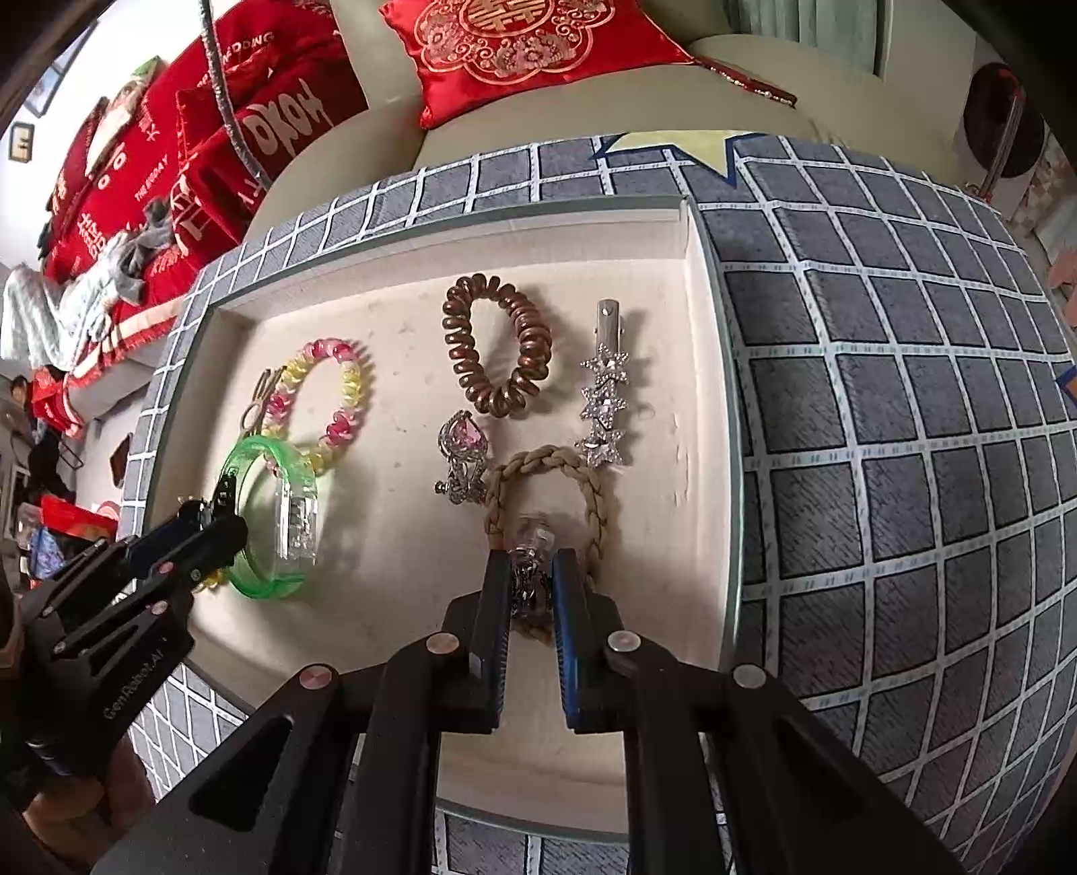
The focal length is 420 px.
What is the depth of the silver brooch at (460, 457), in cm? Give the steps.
Real size: about 3.3 cm
Endpoints: (459, 504), (463, 410)
Apparent size = sqrt((463 - 459)^2 + (504 - 410)^2) = 94 px
Distance = focal length * real size / apparent size = 420 * 3.3 / 94 = 14.7 cm
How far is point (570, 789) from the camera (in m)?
0.10
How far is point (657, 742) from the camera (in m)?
0.05
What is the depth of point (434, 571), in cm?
14.3
